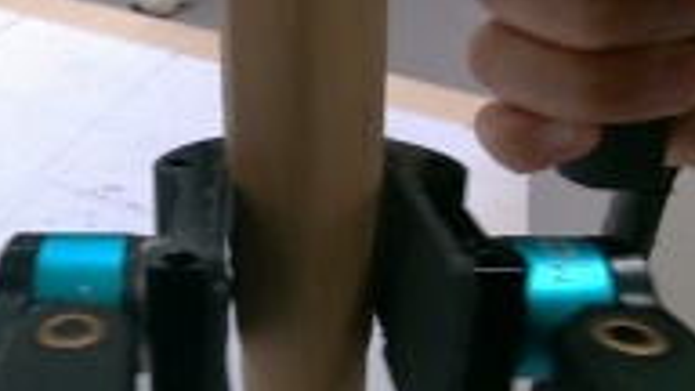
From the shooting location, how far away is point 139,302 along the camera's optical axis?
78 mm

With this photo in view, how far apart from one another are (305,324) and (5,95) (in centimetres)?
41.3

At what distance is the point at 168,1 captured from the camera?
96.07 inches

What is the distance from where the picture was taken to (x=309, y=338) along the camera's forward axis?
9.6cm

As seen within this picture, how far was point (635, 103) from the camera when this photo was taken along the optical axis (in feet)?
0.534

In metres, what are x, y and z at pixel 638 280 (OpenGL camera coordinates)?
(0.029, -0.009, -0.085)

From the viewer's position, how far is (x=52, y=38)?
53.2 cm

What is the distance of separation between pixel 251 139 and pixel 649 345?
0.044 m

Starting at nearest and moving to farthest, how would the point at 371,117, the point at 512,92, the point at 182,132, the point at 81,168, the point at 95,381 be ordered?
1. the point at 95,381
2. the point at 371,117
3. the point at 512,92
4. the point at 81,168
5. the point at 182,132

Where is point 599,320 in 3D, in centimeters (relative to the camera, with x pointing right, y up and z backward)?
(2.3, -1.2, -7.8)

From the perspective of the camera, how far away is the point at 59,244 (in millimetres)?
83

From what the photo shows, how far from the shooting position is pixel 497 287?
3.07 inches

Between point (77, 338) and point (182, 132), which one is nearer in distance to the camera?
point (77, 338)

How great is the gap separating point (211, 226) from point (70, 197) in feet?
1.044

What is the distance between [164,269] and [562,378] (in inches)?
1.51

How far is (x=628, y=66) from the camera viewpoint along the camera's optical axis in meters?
0.160

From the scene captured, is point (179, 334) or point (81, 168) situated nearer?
point (179, 334)

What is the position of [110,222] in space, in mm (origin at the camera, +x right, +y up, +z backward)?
(-114, -13, -365)

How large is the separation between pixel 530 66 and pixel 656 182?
41mm

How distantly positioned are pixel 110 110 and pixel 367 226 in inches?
15.63

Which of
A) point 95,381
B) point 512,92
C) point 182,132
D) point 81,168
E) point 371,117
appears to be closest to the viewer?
point 95,381

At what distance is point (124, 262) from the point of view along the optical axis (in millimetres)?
82

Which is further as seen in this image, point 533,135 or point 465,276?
point 533,135
